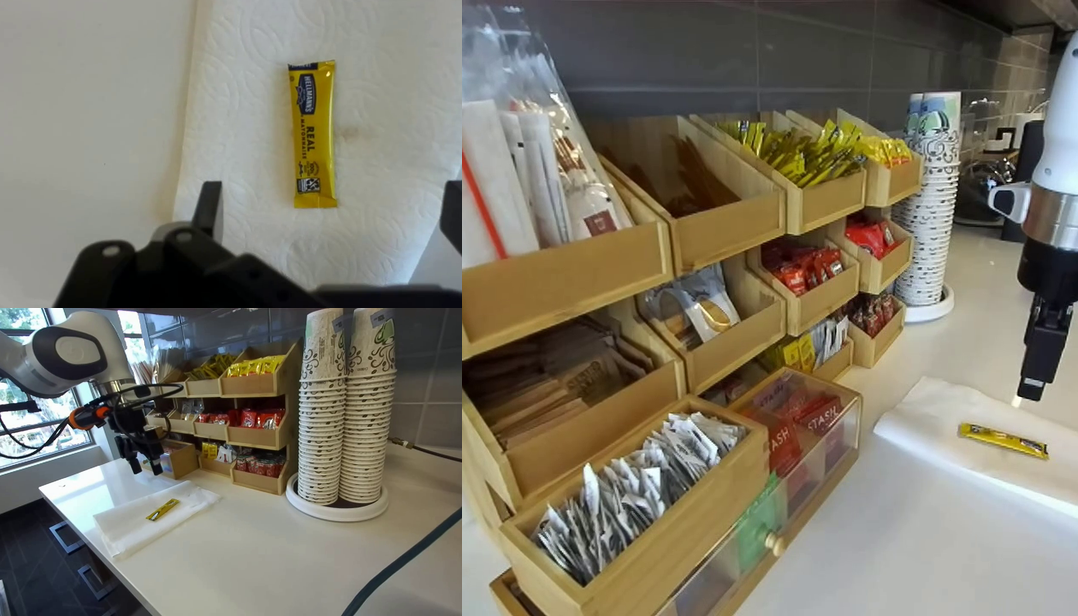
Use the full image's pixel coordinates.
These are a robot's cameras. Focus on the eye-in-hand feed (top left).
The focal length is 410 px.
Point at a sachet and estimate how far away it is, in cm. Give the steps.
Location: (315, 135)
Opposite edges: (311, 63), (313, 208)
Span in the image = √((313 − 311)² + (208 − 63)²) = 145 px
Real span ≈ 9.9 cm
Distance from the camera = focal length × real span ÷ span in the image = 410 × 9.9 ÷ 145 = 28.0 cm
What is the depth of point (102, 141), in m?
0.300
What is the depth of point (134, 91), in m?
0.282
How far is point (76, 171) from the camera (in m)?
0.313
